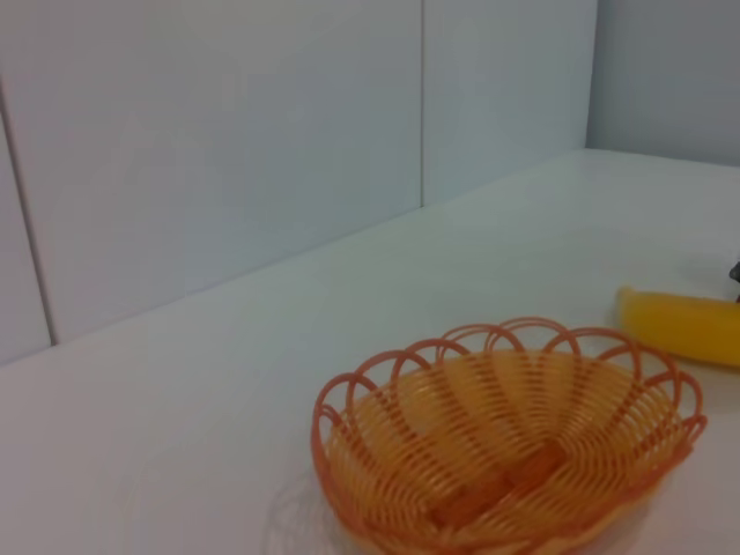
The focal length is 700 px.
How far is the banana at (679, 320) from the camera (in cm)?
43.9
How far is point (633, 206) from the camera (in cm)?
68.4
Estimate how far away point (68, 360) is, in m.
0.432
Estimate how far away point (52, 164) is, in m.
0.405
